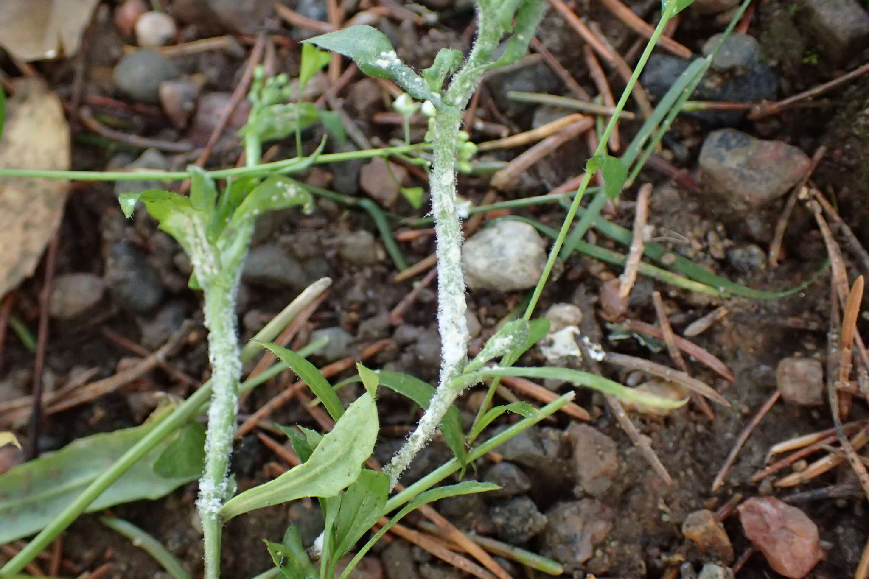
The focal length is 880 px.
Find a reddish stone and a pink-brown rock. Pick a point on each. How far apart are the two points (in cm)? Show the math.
Reddish stone: pixel (708, 535), depth ≈ 14.8 cm
Pink-brown rock: pixel (593, 458), depth ≈ 15.4 cm
Offset across the image ≈ 2.2 cm
Depth offset = 15.4 - 14.8 = 0.6 cm
Straight-line distance = √(offset across the image² + depth offset²) = √(2.2² + 0.6²) = 2.3 cm
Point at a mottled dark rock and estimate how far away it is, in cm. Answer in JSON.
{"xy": [749, 169], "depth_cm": 16.4}
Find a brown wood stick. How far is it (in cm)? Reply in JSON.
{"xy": [677, 352], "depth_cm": 16.1}
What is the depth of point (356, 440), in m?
0.125
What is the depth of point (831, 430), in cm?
15.3
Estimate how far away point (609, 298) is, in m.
0.164
